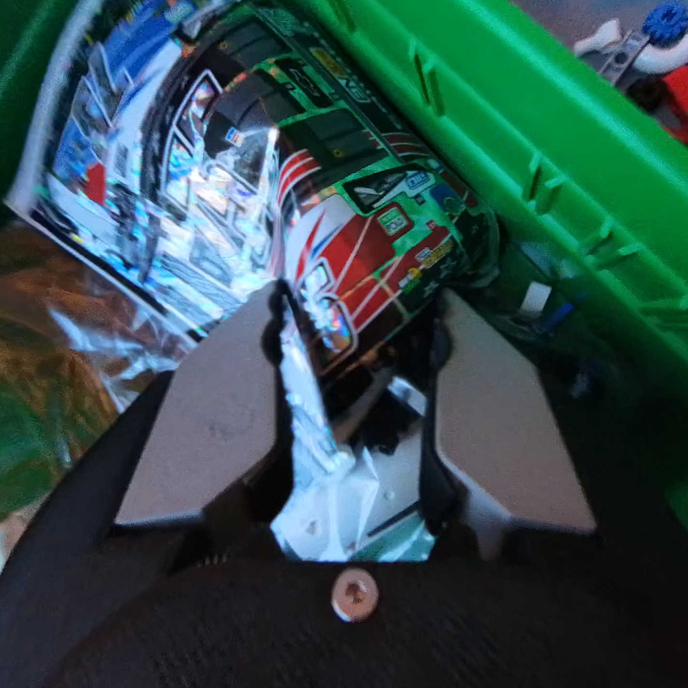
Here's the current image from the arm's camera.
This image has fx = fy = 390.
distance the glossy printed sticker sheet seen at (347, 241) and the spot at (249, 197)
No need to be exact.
4cm
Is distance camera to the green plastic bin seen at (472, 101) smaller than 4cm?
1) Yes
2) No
2
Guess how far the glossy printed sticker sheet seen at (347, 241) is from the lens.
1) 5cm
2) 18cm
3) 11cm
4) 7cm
3
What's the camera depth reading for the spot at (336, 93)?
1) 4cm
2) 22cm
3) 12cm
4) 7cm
3
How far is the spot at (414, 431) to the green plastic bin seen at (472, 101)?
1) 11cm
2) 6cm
1
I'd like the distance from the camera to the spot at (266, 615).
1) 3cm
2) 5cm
2
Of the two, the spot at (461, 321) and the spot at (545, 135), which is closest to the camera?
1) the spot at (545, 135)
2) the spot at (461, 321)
1
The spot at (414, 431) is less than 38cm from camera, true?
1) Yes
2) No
1
